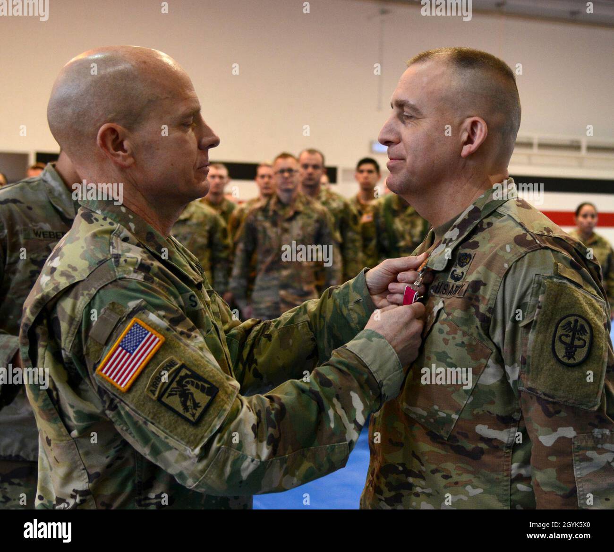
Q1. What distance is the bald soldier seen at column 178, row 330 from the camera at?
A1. 1.39 m

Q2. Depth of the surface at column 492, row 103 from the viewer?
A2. 1.55 m

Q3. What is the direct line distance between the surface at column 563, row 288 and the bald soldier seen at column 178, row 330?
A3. 0.54 m

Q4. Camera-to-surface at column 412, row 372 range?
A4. 1.54 m

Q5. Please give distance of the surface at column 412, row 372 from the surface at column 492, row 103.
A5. 0.44 m

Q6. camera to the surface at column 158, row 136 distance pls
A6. 1.52 m

